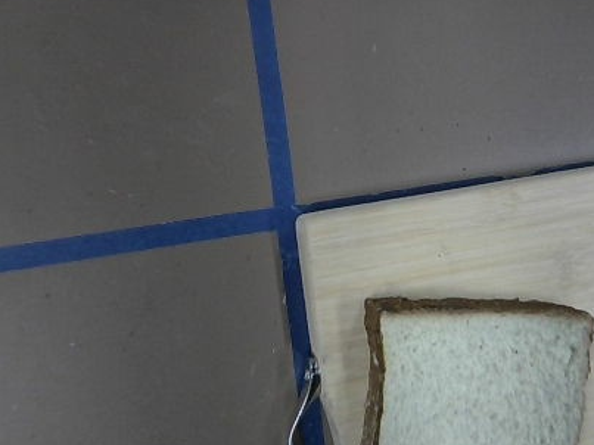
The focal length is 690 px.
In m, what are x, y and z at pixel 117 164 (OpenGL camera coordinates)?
(-0.073, 0.024, -0.284)

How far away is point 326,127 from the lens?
302mm

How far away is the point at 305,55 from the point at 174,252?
102 mm

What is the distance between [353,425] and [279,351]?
46 millimetres

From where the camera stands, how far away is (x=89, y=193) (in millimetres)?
283

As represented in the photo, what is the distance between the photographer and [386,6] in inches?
11.92

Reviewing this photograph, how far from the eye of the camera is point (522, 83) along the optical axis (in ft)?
1.051

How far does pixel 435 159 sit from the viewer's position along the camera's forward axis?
0.314 meters

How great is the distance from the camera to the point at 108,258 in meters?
0.287

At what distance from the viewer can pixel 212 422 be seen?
0.994ft

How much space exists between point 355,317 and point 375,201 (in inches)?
2.10

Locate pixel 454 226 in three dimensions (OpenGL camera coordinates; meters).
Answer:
(0.071, -0.002, -0.305)

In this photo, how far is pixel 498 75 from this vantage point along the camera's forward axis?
1.041ft

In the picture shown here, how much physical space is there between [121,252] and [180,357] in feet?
0.169

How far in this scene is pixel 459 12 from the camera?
310mm

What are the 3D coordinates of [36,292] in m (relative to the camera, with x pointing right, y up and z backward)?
(-0.105, -0.028, -0.282)

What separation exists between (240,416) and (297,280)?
64mm

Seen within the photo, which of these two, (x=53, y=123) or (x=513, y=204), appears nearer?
(x=53, y=123)

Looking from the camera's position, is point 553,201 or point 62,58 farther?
point 553,201

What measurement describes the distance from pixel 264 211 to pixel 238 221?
1.2cm

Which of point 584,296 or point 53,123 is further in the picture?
point 584,296
